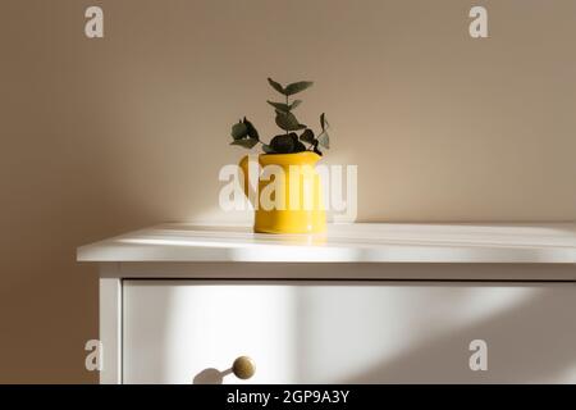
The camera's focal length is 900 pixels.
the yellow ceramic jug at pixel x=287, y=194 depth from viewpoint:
1.34 m
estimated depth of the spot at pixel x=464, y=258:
1.13 m
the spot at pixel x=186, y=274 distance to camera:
1.17 m
